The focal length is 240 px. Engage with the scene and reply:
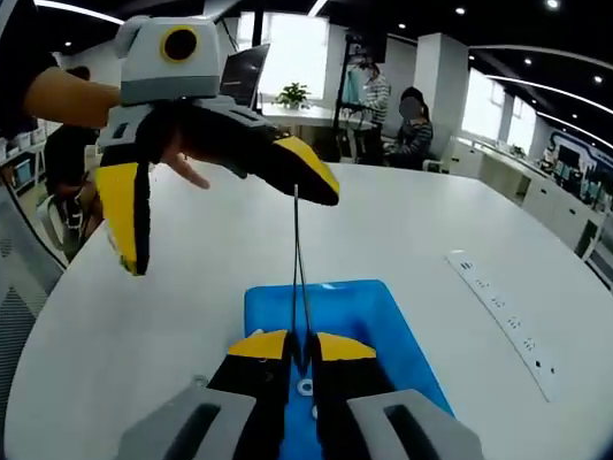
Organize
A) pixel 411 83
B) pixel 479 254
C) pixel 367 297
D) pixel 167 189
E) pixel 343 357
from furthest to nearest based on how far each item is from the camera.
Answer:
pixel 411 83 → pixel 167 189 → pixel 479 254 → pixel 367 297 → pixel 343 357

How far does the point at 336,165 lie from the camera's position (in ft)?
2.235

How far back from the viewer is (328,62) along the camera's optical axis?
3457mm

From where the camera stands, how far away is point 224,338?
196mm

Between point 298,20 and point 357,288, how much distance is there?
14.868ft

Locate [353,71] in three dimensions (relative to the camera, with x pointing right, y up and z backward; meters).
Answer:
(0.357, 1.180, -1.515)

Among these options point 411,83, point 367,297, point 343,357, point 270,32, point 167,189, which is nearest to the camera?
point 343,357

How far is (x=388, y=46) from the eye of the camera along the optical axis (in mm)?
3232

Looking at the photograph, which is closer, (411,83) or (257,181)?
(257,181)

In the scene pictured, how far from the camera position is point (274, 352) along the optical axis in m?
0.088

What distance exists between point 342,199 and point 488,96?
5538 mm

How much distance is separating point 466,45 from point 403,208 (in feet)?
14.531

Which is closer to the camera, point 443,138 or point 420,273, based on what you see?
point 420,273

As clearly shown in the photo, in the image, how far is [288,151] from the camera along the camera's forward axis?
12.6 centimetres

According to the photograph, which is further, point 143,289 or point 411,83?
point 411,83

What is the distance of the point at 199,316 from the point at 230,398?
0.602 ft

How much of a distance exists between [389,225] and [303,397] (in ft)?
1.052

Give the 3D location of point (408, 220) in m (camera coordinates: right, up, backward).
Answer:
(0.193, 0.018, -0.430)

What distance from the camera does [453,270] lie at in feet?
1.014

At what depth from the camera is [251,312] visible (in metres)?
0.176

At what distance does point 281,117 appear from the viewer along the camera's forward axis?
192.1 cm

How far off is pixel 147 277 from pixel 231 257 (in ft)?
0.365

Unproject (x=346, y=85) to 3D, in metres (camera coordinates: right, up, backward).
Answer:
(0.309, 1.092, -1.591)
